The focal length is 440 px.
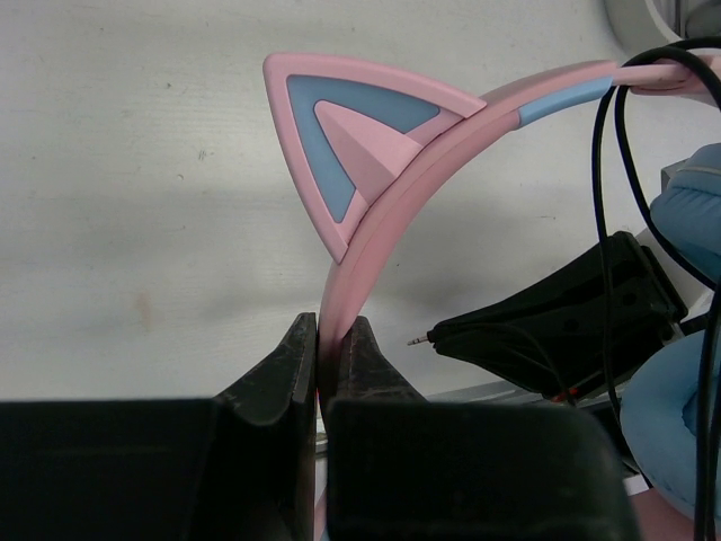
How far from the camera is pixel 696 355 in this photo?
17.1 cm

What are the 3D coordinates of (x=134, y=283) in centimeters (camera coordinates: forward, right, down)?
(28.6, -14.1, 0.6)

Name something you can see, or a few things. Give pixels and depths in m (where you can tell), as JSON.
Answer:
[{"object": "headband", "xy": [371, 242], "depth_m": 0.112}, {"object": "cat ear", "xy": [350, 141], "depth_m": 0.104}, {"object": "cable", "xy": [599, 201]}]

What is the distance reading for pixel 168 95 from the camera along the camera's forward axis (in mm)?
273

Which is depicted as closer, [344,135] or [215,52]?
[344,135]

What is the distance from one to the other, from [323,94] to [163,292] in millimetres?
233

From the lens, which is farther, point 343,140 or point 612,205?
point 612,205

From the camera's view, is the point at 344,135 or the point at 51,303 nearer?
the point at 344,135

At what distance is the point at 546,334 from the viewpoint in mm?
257

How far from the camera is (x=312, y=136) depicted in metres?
0.104

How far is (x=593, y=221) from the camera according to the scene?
43.4 centimetres

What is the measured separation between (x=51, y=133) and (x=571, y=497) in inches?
12.16

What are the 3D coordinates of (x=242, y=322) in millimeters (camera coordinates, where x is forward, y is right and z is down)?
(318, -78, 34)

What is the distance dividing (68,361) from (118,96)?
16.8 cm

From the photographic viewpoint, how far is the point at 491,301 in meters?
0.403

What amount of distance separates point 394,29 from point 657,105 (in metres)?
0.300

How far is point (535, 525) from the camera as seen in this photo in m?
0.030

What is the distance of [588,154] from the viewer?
0.416 metres
